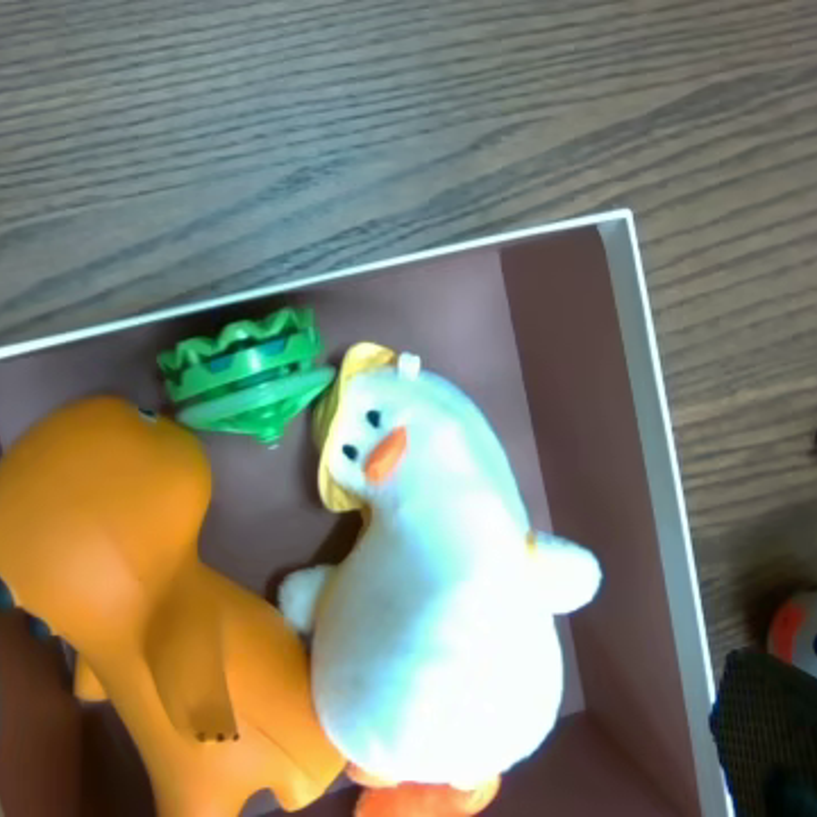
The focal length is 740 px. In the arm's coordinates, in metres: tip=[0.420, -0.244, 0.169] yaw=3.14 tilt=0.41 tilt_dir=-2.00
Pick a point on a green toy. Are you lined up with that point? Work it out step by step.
Green toy: pixel (237, 380)
Going straight down, the gripper lands at: (271, 463)
Error right in the picture ≈ -0.012 m
Error up in the picture ≈ 0.032 m
Picture right, in the arm's axes = (cos(yaw), sin(yaw)) = (cos(3.14), sin(3.14)) = (-1.000, 0.002)
Picture up, in the arm's axes = (-sin(yaw), cos(yaw)) = (-0.002, -1.000)
Move = error right * picture right + error up * picture up = -0.012 * (-1.000, 0.002) + 0.032 * (-0.002, -1.000) = (0.012, -0.032) m
Target = tip + move = (0.420, -0.244) + (0.012, -0.032) = (0.432, -0.276) m
Distance to move = sqrt(0.012^2 + (-0.032)^2) = 0.034 m
Lined up (within 0.02 m)? 0.034 >= 0.02, so no
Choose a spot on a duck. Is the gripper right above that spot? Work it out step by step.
Duck: pixel (439, 593)
Going straight down, the gripper lands at: (271, 463)
Error right in the picture ≈ 0.042 m
Error up in the picture ≈ -0.026 m
Picture right, in the arm's axes = (cos(yaw), sin(yaw)) = (cos(3.14), sin(3.14)) = (-1.000, 0.002)
Picture up, in the arm's axes = (-sin(yaw), cos(yaw)) = (-0.002, -1.000)
Move = error right * picture right + error up * picture up = 0.042 * (-1.000, 0.002) + (-0.026) * (-0.002, -1.000) = (-0.042, 0.026) m
Target = tip + move = (0.420, -0.244) + (-0.042, 0.026) = (0.378, -0.218) m
Distance to move = sqrt((-0.042)^2 + 0.026^2) = 0.049 m
Lined up (within 0.02 m)? 0.049 >= 0.02, so no
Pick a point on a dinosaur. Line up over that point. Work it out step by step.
Dinosaur: pixel (121, 593)
Going straight down, the gripper lands at: (271, 463)
Error right in the picture ≈ -0.044 m
Error up in the picture ≈ -0.026 m
Picture right, in the arm's axes = (cos(yaw), sin(yaw)) = (cos(3.14), sin(3.14)) = (-1.000, 0.002)
Picture up, in the arm's axes = (-sin(yaw), cos(yaw)) = (-0.002, -1.000)
Move = error right * picture right + error up * picture up = -0.044 * (-1.000, 0.002) + (-0.026) * (-0.002, -1.000) = (0.044, 0.026) m
Target = tip + move = (0.420, -0.244) + (0.044, 0.026) = (0.464, -0.218) m
Distance to move = sqrt(0.044^2 + 0.026^2) = 0.051 m
Lined up already (within 0.02 m)? 0.051 >= 0.02, so no
